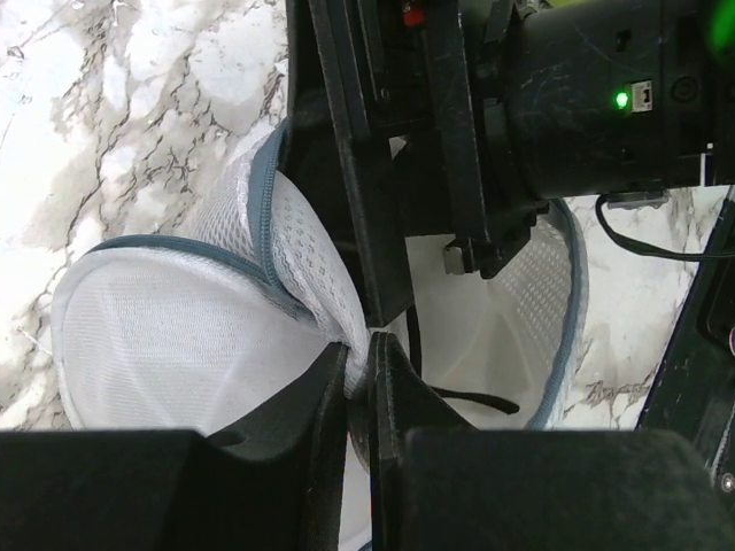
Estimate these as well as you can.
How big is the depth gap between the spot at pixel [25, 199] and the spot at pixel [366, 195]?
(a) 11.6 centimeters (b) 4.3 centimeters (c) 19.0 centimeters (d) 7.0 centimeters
a
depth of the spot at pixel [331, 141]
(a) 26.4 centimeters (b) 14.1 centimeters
b
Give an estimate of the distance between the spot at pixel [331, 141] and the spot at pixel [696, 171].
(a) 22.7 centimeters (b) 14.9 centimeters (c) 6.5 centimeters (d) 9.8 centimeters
d
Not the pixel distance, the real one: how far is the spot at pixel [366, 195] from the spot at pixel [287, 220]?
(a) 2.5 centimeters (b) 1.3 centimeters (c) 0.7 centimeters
a
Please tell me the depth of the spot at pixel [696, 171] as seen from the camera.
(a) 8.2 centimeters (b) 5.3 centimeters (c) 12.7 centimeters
c
